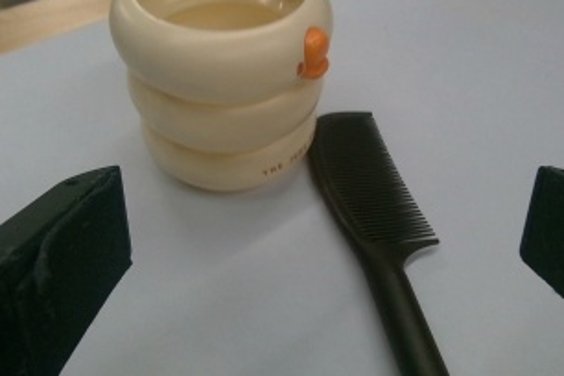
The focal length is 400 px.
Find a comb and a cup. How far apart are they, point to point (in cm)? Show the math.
Comb: pixel (371, 201), depth ~ 22.4 cm
Cup: pixel (223, 91), depth ~ 16.7 cm
Offset in the image plane ~ 9.0 cm
Depth offset = 22.4 - 16.7 = 5.7 cm
Straight-line distance = sqrt(offset in the image plane**2 + depth offset**2) = sqrt(9.0**2 + 5.7**2) = 10.7 cm
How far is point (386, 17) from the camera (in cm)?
35.1
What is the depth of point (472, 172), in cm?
24.9
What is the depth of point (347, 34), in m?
0.33
